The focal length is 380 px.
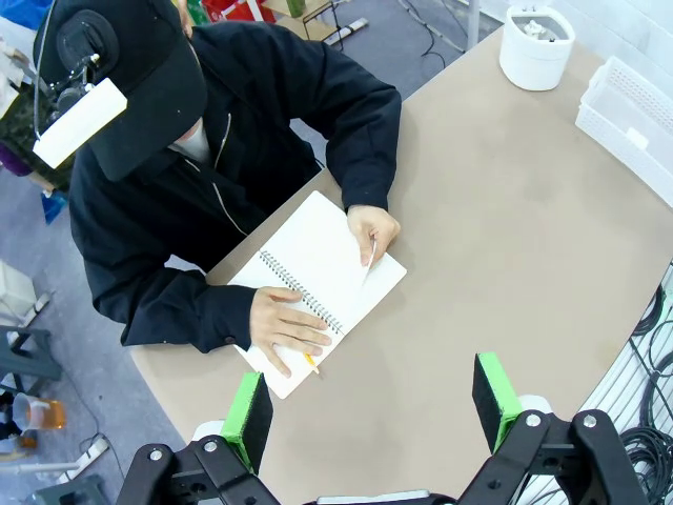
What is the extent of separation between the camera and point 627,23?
44.14 inches

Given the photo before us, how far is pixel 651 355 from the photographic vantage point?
1.866ft

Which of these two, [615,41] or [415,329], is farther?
[615,41]

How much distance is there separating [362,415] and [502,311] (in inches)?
10.37

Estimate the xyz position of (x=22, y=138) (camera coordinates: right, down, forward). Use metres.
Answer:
(-1.358, -0.516, 1.191)

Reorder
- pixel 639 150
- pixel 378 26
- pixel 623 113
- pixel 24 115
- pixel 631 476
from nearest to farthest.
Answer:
pixel 631 476 < pixel 639 150 < pixel 623 113 < pixel 24 115 < pixel 378 26

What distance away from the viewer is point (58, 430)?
1.48 m

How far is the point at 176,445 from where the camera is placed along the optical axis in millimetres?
1387

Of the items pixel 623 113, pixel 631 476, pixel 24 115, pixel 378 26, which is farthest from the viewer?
pixel 378 26

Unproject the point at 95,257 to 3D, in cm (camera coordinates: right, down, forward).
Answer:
(-38.8, 0.0, 53.0)

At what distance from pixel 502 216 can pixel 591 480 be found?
0.58 meters

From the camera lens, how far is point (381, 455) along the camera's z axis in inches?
20.02

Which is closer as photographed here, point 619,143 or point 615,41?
point 619,143

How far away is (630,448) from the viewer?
52.1 cm

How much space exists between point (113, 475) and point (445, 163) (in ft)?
6.11

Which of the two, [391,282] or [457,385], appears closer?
[457,385]

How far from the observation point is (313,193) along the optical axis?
2.180 feet

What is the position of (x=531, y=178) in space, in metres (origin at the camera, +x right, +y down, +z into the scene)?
(0.345, -0.140, 0.604)

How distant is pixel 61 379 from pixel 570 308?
2.17 metres

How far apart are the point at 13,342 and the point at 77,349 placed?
1.663 feet

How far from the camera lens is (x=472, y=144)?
0.64 metres

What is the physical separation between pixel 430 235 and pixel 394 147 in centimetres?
15.9

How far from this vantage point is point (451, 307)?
56.1 centimetres
